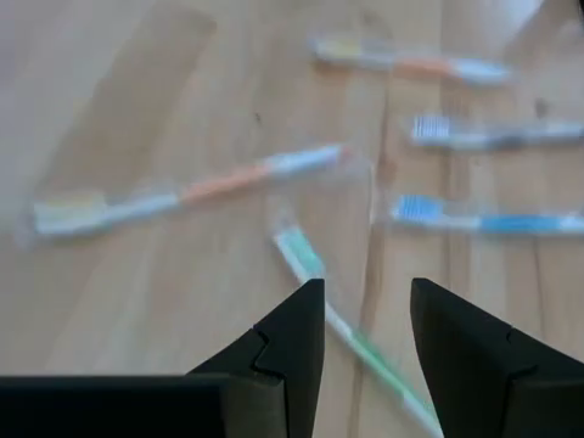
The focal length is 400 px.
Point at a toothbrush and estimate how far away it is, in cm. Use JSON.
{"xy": [84, 217], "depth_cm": 19.2}
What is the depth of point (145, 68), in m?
0.260
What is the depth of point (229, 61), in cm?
28.3
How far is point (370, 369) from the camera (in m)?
0.204
